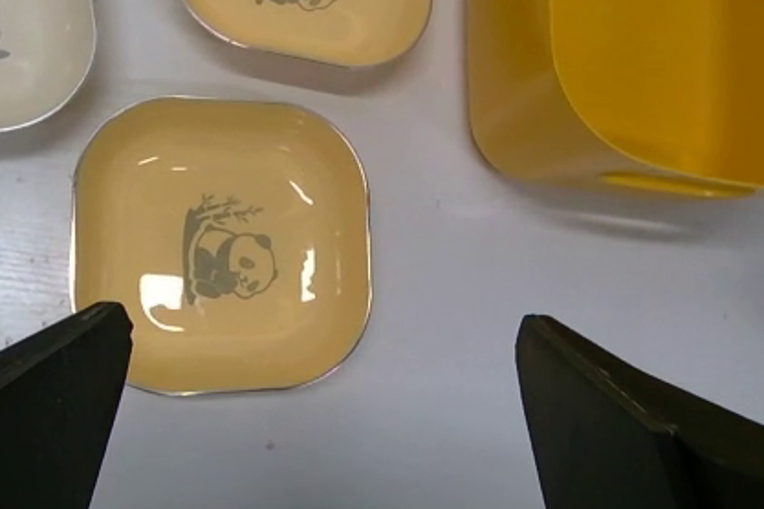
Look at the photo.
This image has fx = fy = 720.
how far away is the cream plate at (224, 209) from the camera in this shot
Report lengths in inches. about 14.9 inches
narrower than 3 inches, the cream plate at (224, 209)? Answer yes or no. no
